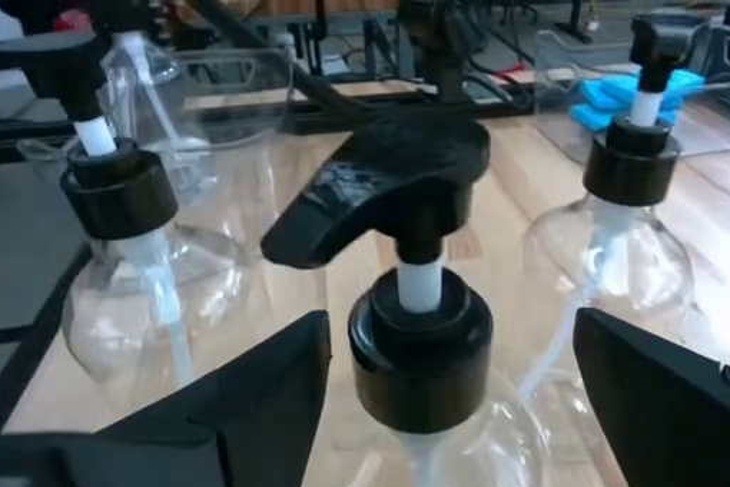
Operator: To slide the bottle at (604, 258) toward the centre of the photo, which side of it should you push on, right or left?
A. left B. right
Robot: B
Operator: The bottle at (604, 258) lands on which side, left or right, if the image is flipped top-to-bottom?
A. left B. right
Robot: B
